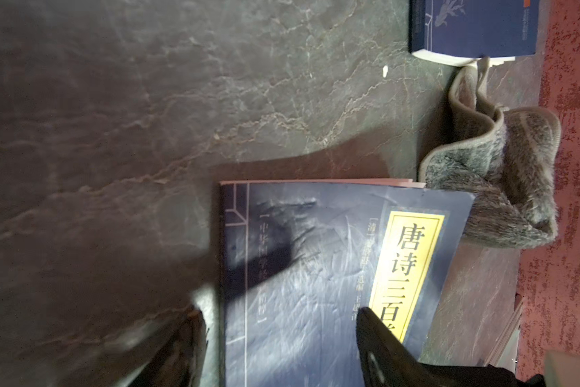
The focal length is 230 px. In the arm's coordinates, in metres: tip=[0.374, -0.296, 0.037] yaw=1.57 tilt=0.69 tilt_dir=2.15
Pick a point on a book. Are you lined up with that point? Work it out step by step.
Book: at (330, 248)
Where the gripper would land if lowered vertically: (266, 304)
Offset right in the picture ≈ 0.031 m
Offset up in the picture ≈ 0.021 m
Picture right, in the arm's axes = (cos(yaw), sin(yaw)) = (cos(1.57), sin(1.57)) = (0.001, 1.000)
Picture up, in the arm's axes = (-sin(yaw), cos(yaw)) = (-1.000, 0.001)
Move = offset right · picture right + offset up · picture up = 0.031 · (0.001, 1.000) + 0.021 · (-1.000, 0.001) = (-0.021, 0.031) m
New position = tip + move = (0.374, -0.296) + (-0.021, 0.031) = (0.353, -0.265) m
Distance to move = √((-0.021)² + 0.031²) = 0.037 m
Lined up (within 0.02 m)? 0.037 ≥ 0.02, so no
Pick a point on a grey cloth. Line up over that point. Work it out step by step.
Grey cloth: at (497, 163)
Where the gripper would land if lowered vertically: (266, 304)
Offset right in the picture ≈ 0.204 m
Offset up in the picture ≈ 0.059 m
Picture right, in the arm's axes = (cos(yaw), sin(yaw)) = (cos(1.57), sin(1.57)) = (0.001, 1.000)
Picture up, in the arm's axes = (-sin(yaw), cos(yaw)) = (-1.000, 0.001)
Move = offset right · picture right + offset up · picture up = 0.204 · (0.001, 1.000) + 0.059 · (-1.000, 0.001) = (-0.059, 0.204) m
New position = tip + move = (0.374, -0.296) + (-0.059, 0.204) = (0.315, -0.092) m
Distance to move = √((-0.059)² + 0.204²) = 0.212 m
Already lined up (within 0.02 m)? 0.212 ≥ 0.02, so no
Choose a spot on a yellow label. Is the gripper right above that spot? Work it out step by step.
Yellow label: at (411, 235)
Where the gripper would land if lowered vertically: (266, 304)
Offset right in the picture ≈ 0.073 m
Offset up in the picture ≈ 0.024 m
Picture right, in the arm's axes = (cos(yaw), sin(yaw)) = (cos(1.57), sin(1.57)) = (0.001, 1.000)
Picture up, in the arm's axes = (-sin(yaw), cos(yaw)) = (-1.000, 0.001)
Move = offset right · picture right + offset up · picture up = 0.073 · (0.001, 1.000) + 0.024 · (-1.000, 0.001) = (-0.024, 0.073) m
New position = tip + move = (0.374, -0.296) + (-0.024, 0.073) = (0.350, -0.223) m
Distance to move = √((-0.024)² + 0.073²) = 0.077 m
Lined up (within 0.02 m)? 0.077 ≥ 0.02, so no
